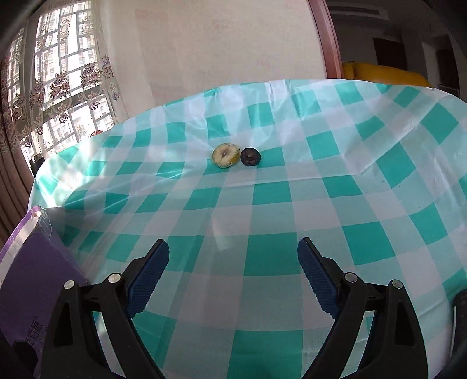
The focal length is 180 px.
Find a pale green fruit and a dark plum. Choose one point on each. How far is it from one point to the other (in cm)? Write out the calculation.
Pale green fruit: at (225, 156), depth ≈ 37.4 cm
Dark plum: at (250, 156), depth ≈ 35.5 cm
Gap in the image plane ≈ 5.2 cm
Depth gap = 37.4 - 35.5 = 1.9 cm
Straight-line distance = √(gap in the image plane² + depth gap²) = √(5.2² + 1.9²) = 5.5 cm
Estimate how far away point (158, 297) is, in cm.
16.0
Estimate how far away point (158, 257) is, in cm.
9.4
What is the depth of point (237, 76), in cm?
74.0
